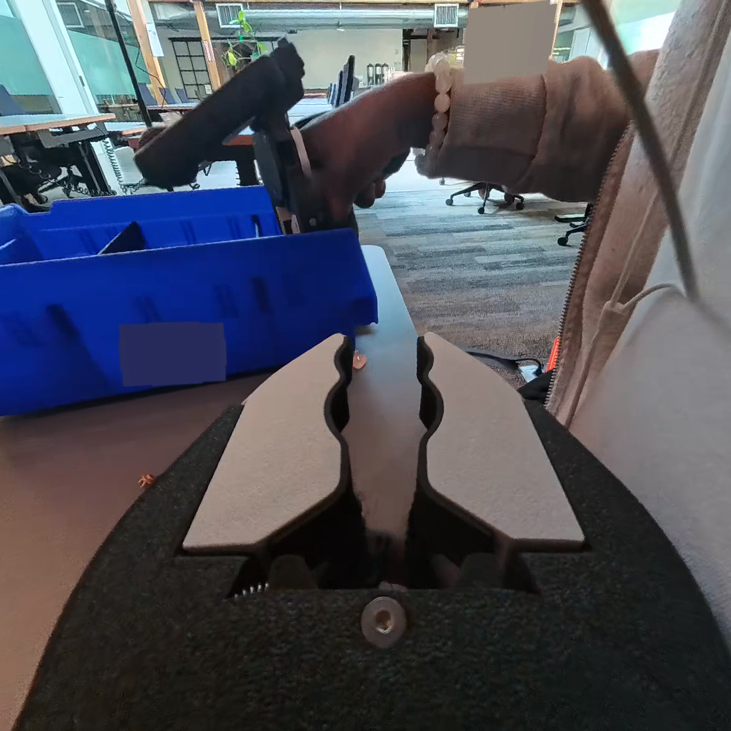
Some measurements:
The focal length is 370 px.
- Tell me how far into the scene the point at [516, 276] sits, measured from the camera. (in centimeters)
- 211.0cm
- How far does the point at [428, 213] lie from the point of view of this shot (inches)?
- 129.2in
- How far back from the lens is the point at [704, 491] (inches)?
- 4.8in
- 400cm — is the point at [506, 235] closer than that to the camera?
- Yes
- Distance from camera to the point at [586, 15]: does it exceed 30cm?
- No
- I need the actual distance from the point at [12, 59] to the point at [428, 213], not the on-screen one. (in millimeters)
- 5238mm
